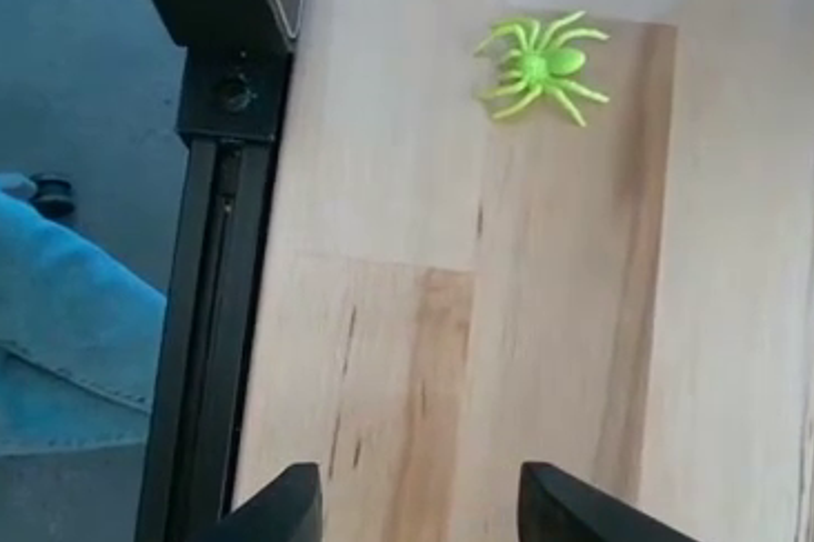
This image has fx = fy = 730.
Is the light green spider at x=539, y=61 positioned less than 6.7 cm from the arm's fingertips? No
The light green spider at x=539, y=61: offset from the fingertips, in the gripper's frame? 3.2 cm to the right; 6.5 cm up; 9.7 cm forward
